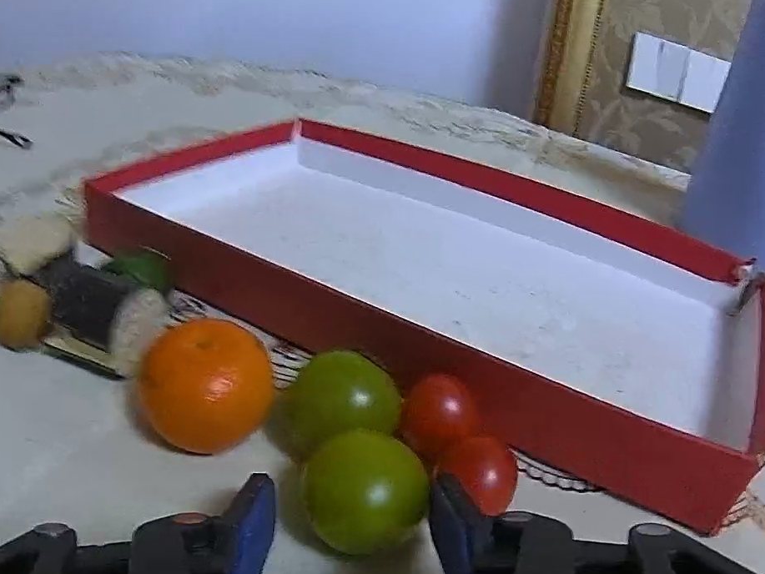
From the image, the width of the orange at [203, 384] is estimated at 4.2cm.
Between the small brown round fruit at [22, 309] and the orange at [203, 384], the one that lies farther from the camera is the small brown round fruit.
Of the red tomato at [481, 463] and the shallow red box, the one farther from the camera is the shallow red box.
